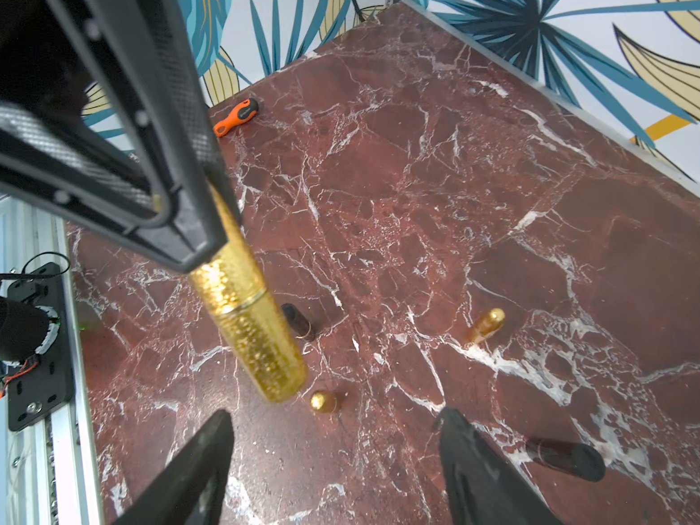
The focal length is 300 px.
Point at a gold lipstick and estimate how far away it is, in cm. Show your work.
Position in the image: (249, 322)
Edge pixels: (208, 311), (266, 282)
Size in pixels = √((266 - 208)² + (311 - 282)²) = 65 px
True size ≈ 1.8 cm
Distance from the camera = focal length · true size / size in pixels = 300 · 1.8 / 65 = 8.3 cm
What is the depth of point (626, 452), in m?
0.26
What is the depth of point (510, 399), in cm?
28.8
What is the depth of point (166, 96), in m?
0.07
